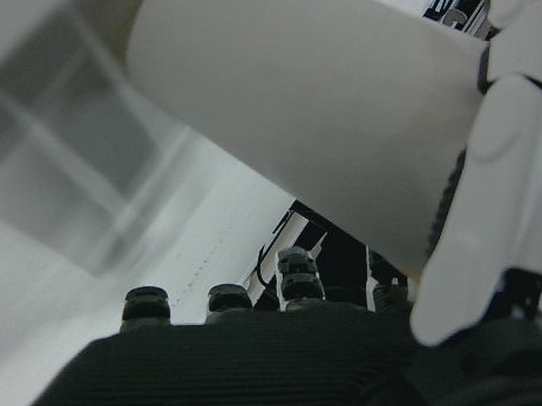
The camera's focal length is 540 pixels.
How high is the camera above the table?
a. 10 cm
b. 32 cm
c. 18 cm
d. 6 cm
a

